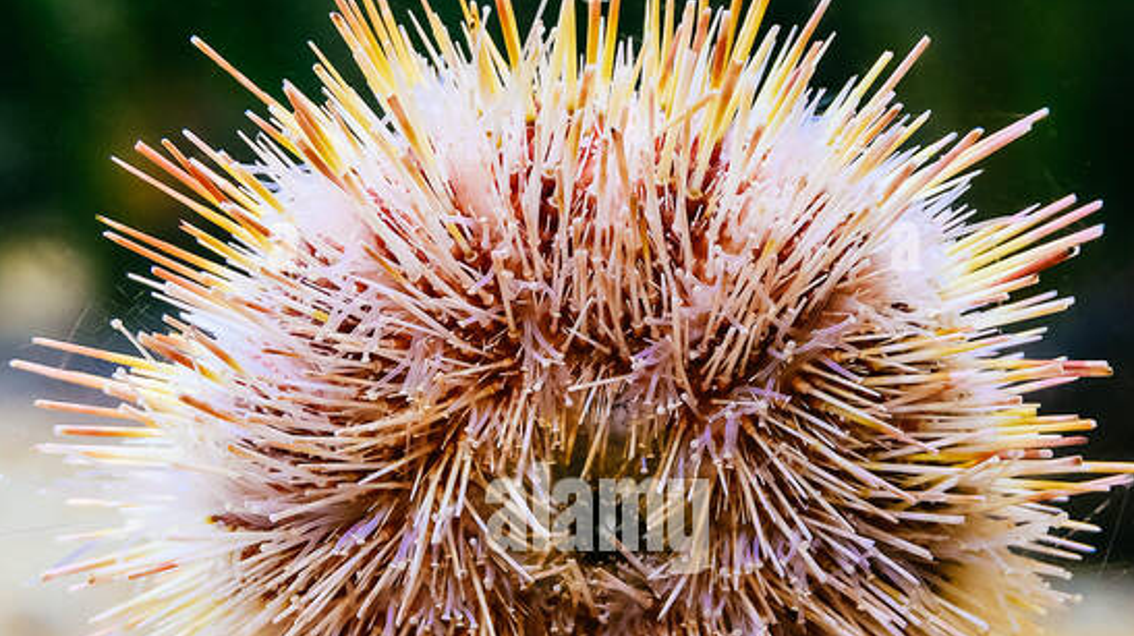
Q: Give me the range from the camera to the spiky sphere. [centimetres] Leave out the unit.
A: 17.4
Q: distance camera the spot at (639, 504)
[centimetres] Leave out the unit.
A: 17.5
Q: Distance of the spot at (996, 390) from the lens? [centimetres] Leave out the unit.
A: 18.0
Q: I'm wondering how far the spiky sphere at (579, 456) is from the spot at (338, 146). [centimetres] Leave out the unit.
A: 2.7
